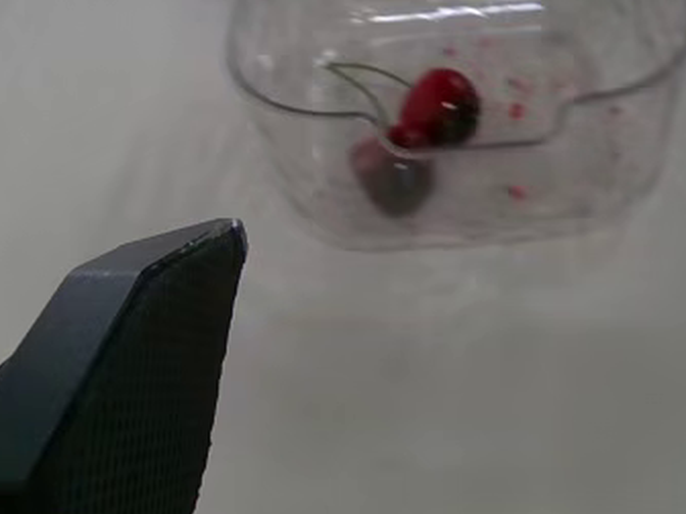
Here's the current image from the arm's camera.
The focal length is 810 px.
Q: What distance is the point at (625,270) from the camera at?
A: 10.3 in
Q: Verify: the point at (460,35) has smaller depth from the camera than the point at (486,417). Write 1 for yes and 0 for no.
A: 0
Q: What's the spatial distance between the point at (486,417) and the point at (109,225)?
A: 6.3 in
